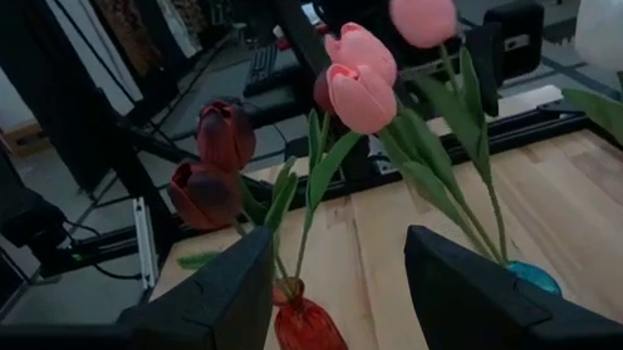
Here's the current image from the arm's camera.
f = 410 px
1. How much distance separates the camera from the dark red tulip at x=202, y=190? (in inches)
7.9 in
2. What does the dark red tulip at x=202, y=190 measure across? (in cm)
3.7 cm
